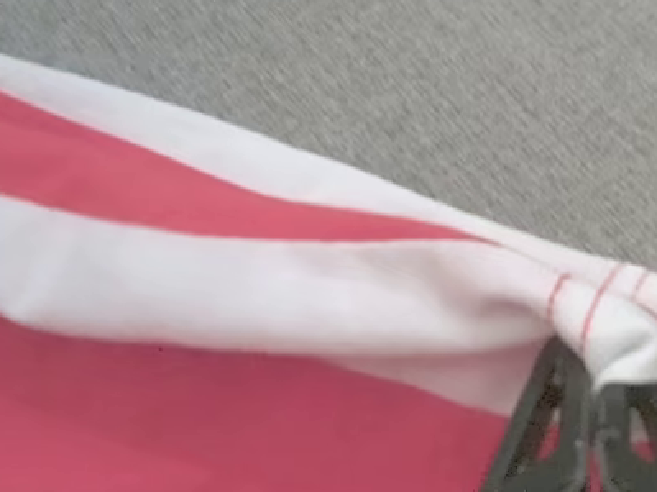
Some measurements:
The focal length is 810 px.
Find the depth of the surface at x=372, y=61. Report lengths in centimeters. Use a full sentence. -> The depth of the surface at x=372, y=61 is 20.3 cm.
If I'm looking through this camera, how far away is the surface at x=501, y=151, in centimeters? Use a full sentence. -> In camera coordinates, the surface at x=501, y=151 has a depth of 18.7 cm.
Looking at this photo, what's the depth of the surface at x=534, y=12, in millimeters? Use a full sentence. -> Measured from the camera, the surface at x=534, y=12 is 207 mm away.
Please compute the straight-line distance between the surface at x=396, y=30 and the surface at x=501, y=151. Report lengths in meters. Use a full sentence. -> From the surface at x=396, y=30 to the surface at x=501, y=151 it is 0.044 m.
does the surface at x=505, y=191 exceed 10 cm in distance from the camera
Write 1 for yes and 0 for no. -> 1
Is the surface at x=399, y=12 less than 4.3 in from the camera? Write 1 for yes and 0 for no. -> 0
